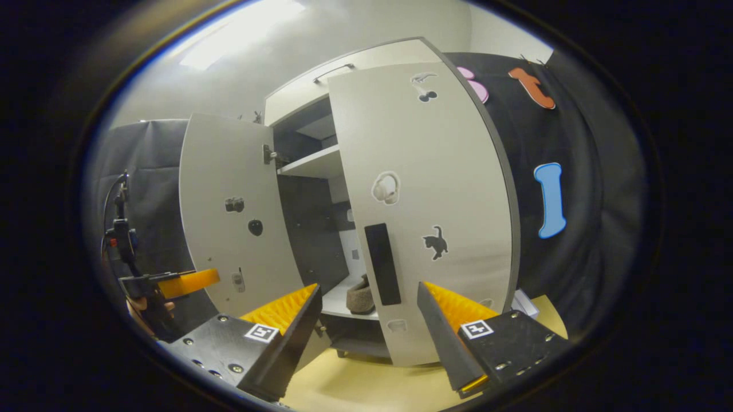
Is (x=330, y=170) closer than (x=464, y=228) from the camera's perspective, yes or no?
No

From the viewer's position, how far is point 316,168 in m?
0.507

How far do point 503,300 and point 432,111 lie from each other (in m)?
0.369

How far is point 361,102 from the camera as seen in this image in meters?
0.256

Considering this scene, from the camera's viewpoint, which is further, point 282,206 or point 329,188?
point 329,188

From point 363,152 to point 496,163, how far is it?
0.656 feet

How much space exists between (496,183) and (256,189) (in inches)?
18.93

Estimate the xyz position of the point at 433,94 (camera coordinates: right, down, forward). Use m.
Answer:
(0.106, -0.211, 0.227)

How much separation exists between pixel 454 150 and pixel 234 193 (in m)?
0.427

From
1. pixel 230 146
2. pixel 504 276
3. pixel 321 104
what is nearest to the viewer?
pixel 504 276

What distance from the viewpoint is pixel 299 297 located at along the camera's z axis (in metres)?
0.112

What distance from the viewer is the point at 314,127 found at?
1.751ft

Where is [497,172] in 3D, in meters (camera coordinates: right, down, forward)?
(0.188, -0.062, 0.214)

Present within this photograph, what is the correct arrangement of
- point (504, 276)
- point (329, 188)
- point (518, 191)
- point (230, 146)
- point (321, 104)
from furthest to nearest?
point (329, 188) > point (518, 191) > point (321, 104) > point (230, 146) > point (504, 276)

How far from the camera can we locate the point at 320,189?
645 mm

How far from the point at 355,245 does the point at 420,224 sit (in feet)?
1.574

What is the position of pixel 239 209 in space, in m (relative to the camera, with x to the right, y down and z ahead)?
(-0.277, -0.001, 0.333)

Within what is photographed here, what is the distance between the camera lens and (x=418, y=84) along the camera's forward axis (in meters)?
0.231

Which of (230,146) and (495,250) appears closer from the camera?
(495,250)

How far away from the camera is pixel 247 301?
0.945 ft

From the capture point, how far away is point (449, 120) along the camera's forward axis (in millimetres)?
226

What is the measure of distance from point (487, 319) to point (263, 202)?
466mm

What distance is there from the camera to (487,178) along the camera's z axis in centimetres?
21.9
